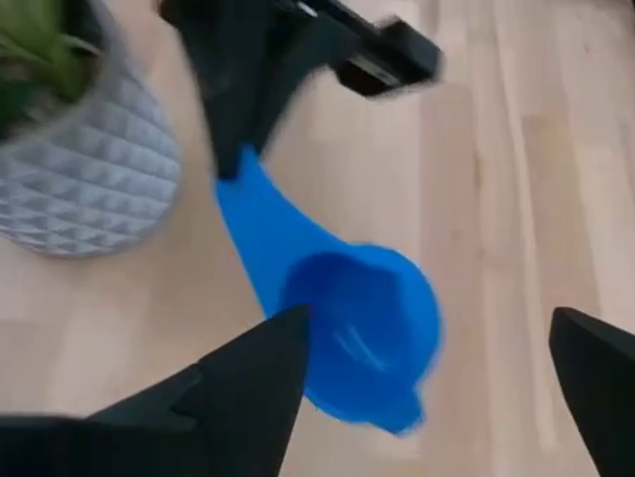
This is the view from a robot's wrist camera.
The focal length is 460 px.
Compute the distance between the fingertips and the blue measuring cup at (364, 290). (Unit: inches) 1.3
